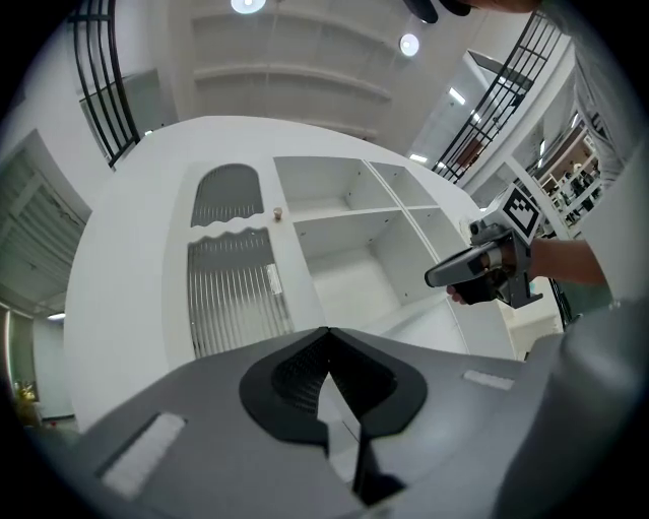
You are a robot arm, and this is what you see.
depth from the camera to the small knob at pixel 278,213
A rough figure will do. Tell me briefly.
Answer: Roughly 32 cm from the viewpoint.
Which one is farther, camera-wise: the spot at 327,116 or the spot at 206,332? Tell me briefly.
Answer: The spot at 327,116 is deeper.
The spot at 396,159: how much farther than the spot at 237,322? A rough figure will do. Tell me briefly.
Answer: by 105 cm
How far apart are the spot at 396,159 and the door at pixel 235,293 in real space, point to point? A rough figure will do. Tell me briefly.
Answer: Approximately 172 cm.
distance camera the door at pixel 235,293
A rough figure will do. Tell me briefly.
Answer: It's 26 cm away.
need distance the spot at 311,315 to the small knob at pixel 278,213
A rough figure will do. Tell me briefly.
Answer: Around 22 cm, point to point.
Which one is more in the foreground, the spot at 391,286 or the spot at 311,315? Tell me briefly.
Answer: The spot at 311,315, it seems.
